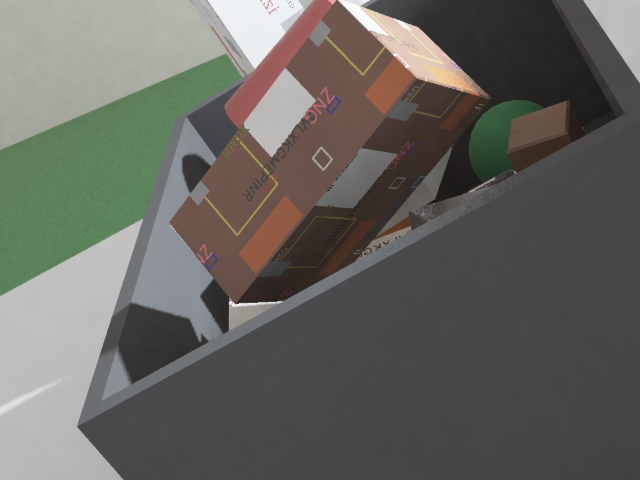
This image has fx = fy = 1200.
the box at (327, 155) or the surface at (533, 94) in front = The box at (327, 155).
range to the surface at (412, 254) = 52.2 cm.
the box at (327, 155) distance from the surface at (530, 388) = 14.5 cm.
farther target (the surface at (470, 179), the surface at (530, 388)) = The surface at (470, 179).
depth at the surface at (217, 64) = 446.9 cm.
